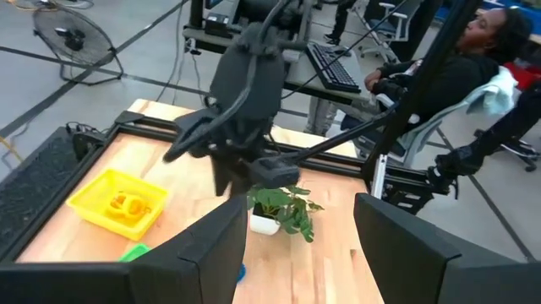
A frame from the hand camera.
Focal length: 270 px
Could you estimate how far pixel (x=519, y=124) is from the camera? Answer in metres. Around 0.67 metres
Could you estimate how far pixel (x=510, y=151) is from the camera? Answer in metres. Around 3.39 metres
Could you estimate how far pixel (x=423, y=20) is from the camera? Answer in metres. Around 3.51 metres
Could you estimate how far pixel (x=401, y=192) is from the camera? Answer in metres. Around 0.88 metres
